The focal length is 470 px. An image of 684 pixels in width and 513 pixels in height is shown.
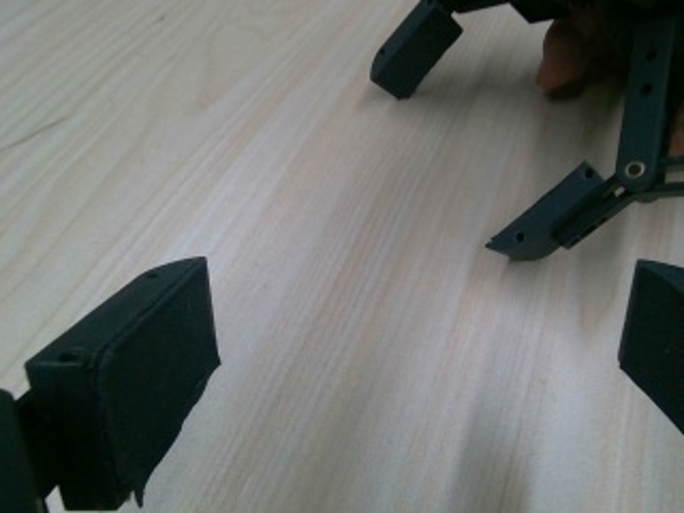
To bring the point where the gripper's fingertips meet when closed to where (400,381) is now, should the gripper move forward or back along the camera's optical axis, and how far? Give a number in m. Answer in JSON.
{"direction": "forward", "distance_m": 0.030}

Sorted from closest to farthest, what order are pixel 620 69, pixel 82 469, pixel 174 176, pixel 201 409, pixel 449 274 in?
pixel 82 469 < pixel 201 409 < pixel 449 274 < pixel 174 176 < pixel 620 69

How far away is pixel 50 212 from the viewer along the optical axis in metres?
0.18

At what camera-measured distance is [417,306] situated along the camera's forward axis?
15.6 cm

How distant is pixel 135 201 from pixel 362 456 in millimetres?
127

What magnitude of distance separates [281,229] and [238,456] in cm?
7.9

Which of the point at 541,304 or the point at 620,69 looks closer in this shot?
the point at 541,304

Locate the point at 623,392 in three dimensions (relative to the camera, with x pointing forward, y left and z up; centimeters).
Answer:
(13.7, -8.8, -4.2)

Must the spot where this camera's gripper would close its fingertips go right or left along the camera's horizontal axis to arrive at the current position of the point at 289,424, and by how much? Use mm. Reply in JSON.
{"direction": "left", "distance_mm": 34}

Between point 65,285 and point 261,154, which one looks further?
point 261,154

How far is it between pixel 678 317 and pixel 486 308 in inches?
3.20

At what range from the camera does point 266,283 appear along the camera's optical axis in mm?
163

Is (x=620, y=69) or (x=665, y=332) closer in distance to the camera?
(x=665, y=332)

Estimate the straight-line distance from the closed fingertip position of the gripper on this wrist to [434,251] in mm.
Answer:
58

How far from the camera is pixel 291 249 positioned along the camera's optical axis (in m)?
0.17

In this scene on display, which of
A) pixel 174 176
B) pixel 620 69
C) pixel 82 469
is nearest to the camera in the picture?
pixel 82 469

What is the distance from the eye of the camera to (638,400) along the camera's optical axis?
13.5cm

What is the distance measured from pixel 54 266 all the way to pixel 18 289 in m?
0.01

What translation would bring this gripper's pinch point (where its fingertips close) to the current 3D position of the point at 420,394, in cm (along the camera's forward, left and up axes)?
(2.8, -0.5, -3.5)

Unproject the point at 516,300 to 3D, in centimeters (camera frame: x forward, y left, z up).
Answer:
(15.6, -6.0, -1.5)

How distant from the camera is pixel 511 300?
0.511 feet

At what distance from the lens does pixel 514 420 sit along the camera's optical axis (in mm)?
135

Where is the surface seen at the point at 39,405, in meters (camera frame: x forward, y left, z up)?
(0.063, 0.039, -0.019)

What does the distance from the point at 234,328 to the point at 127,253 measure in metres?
0.05

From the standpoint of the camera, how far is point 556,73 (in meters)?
0.20

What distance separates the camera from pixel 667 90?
0.12 meters

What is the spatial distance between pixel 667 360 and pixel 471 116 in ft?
0.50
